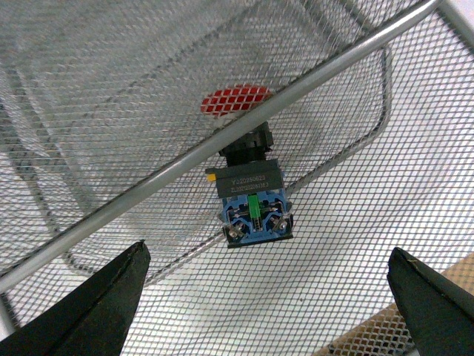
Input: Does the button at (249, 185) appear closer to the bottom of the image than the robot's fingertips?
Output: no
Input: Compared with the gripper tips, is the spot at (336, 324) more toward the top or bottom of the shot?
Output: bottom
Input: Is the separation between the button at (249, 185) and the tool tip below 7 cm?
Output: yes
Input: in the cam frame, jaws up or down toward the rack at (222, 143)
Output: up
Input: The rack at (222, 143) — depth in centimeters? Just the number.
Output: 11.2
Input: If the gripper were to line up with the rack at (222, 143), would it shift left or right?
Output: left
